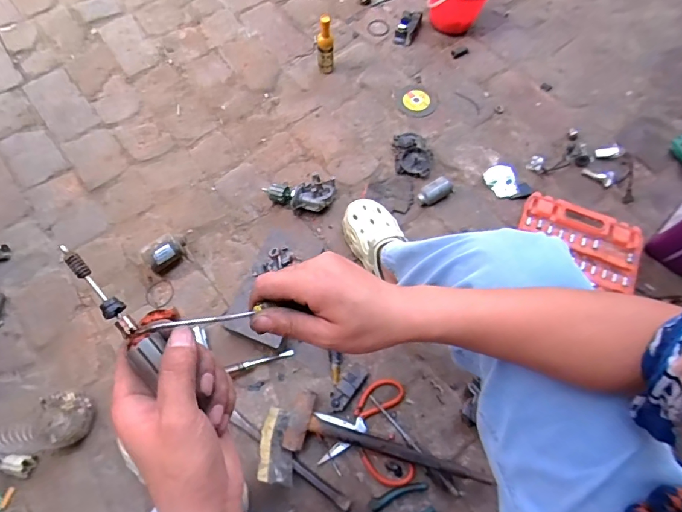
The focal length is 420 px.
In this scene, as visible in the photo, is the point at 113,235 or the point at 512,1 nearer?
the point at 113,235

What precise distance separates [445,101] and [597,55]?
413 mm

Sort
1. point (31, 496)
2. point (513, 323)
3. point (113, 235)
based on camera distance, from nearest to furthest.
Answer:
point (513, 323) < point (31, 496) < point (113, 235)

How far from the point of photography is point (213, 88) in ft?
3.474

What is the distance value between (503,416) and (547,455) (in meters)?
0.050

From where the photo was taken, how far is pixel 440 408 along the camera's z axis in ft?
2.581

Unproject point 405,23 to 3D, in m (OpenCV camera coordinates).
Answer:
(0.166, -0.602, 1.091)

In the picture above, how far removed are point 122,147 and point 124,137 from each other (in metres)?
0.026

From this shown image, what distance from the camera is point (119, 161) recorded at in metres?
0.974

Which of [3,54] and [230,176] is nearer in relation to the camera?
[230,176]

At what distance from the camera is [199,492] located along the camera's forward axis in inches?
9.62

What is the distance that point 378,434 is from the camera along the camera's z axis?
2.506 ft

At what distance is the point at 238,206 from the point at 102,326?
14.56 inches

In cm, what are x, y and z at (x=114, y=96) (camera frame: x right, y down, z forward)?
(-56.0, -39.4, 104.4)

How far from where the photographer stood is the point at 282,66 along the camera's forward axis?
108.2 centimetres

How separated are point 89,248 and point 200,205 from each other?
0.249m

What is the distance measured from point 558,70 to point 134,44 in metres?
1.095

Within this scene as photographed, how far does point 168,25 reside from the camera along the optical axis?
1125mm

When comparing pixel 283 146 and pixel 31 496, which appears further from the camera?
pixel 283 146

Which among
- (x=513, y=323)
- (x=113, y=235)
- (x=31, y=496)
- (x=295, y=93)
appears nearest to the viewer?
(x=513, y=323)

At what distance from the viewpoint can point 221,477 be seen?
0.263 metres

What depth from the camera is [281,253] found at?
82.8 cm

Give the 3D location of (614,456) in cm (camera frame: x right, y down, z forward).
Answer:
(24.3, 17.8, 37.4)
